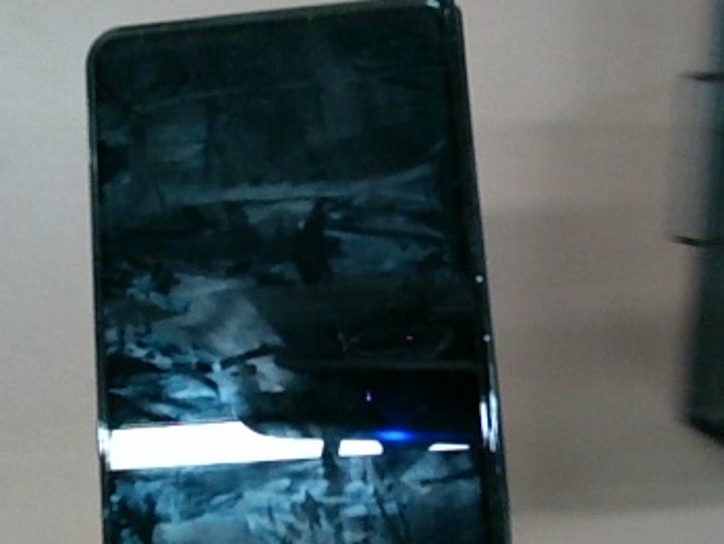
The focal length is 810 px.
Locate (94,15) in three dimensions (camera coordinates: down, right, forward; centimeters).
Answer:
(-12.6, -13.2, 40.0)

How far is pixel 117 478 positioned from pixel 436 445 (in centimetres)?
5.8

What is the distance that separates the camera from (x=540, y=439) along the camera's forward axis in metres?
0.448

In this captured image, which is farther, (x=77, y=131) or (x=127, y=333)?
(x=77, y=131)

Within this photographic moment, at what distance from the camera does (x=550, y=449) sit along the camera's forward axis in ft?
1.473

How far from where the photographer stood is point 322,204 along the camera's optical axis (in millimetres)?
148

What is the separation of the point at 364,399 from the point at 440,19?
7.1cm

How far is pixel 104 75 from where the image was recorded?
0.501ft

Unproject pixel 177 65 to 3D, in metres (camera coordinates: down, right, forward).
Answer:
(-0.039, -0.034, 0.152)

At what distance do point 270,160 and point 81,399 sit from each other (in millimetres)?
309

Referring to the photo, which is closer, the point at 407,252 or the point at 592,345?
the point at 407,252

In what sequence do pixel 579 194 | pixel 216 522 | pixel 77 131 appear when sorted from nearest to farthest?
1. pixel 216 522
2. pixel 77 131
3. pixel 579 194

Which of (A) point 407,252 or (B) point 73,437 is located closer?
(A) point 407,252

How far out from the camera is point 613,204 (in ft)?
1.441

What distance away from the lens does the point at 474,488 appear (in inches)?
5.42

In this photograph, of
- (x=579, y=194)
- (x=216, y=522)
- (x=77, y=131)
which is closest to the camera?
(x=216, y=522)

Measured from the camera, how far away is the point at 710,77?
433 mm

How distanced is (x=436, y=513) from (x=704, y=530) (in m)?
0.395

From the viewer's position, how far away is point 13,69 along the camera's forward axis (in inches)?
15.68

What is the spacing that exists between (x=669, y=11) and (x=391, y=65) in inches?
13.42

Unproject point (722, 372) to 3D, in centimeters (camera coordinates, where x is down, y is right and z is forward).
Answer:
(5.4, 19.2, 42.3)

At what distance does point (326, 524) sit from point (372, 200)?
58 millimetres

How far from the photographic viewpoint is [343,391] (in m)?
0.142
